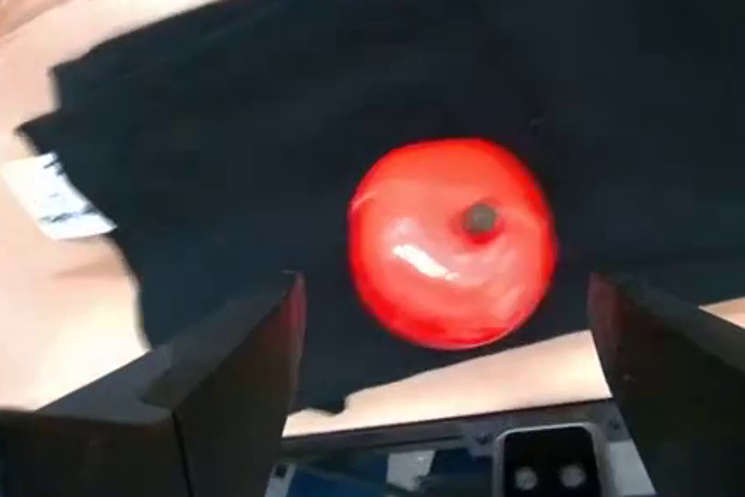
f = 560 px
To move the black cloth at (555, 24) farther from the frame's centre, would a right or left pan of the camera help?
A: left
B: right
A
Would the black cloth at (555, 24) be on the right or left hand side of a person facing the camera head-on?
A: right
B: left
B
